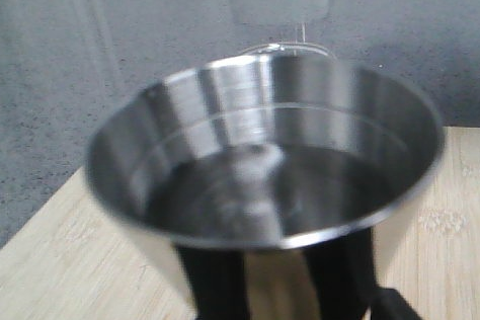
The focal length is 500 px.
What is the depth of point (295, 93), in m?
0.089
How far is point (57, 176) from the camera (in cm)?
29.5
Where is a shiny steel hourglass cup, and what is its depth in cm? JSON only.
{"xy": [252, 170], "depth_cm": 9.1}
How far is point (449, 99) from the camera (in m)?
0.354
